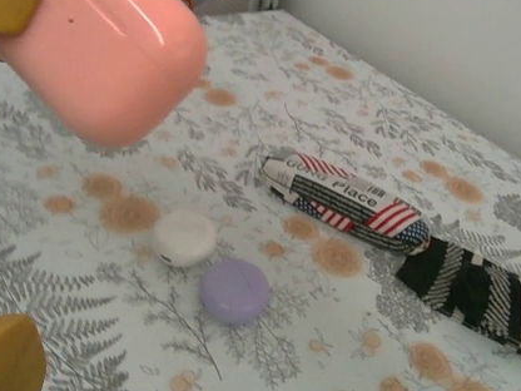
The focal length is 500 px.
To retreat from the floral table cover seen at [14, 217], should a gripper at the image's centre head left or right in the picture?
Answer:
right
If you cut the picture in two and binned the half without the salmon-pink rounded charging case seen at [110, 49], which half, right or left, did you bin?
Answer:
right
